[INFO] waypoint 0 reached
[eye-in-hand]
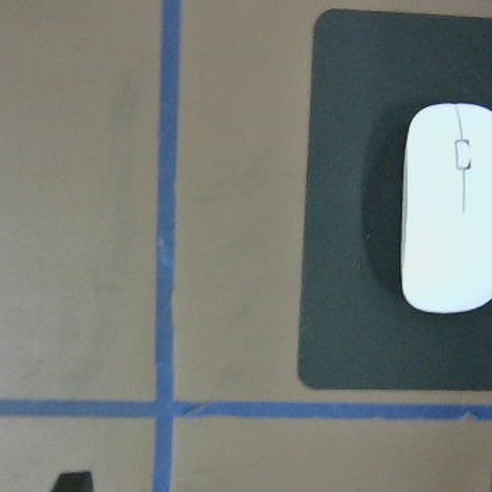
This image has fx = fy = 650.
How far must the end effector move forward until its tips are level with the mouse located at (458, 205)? Around 18.4 centimetres.
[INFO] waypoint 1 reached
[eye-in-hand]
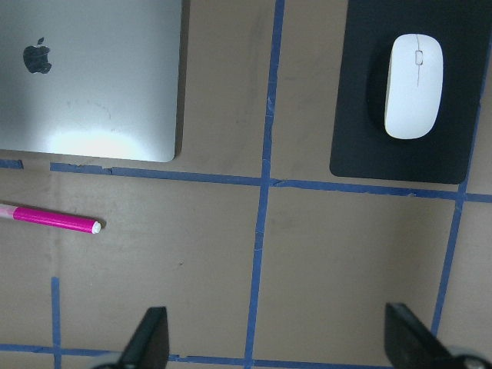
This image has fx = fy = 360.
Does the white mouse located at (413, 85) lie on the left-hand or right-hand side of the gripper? Right.
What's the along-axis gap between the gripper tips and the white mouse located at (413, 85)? Around 23.8 centimetres.
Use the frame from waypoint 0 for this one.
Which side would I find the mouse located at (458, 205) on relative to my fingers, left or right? Right.
